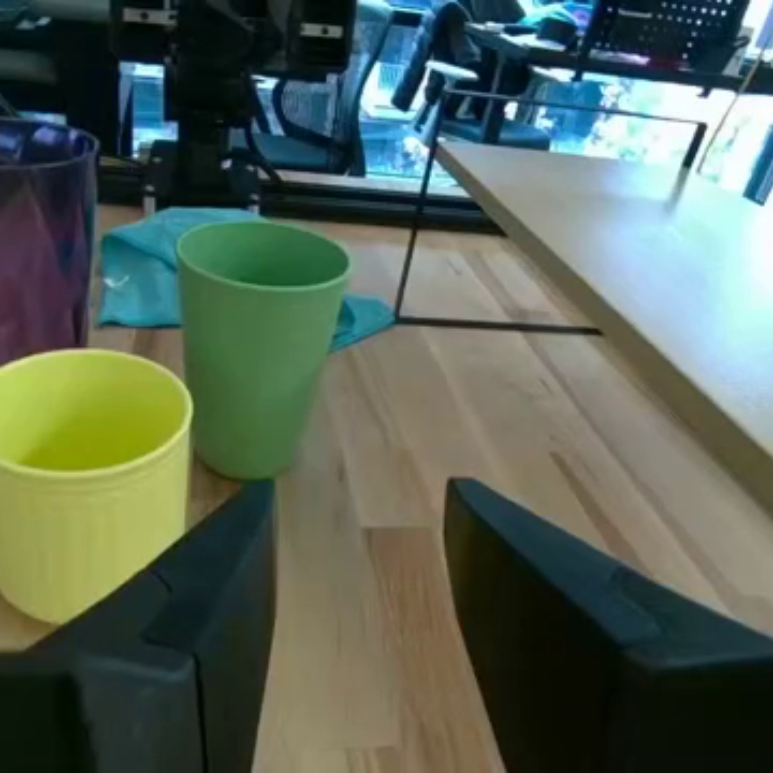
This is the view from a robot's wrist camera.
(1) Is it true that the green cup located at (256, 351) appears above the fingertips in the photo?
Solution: Yes.
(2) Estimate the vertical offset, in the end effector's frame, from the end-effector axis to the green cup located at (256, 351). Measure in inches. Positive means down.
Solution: 1.7
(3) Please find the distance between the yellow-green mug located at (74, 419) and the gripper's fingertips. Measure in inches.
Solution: 9.1
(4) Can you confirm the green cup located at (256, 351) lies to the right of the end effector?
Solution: No.
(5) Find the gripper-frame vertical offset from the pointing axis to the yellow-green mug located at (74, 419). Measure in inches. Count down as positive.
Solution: 2.6
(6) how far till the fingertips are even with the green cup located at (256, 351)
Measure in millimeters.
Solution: 216
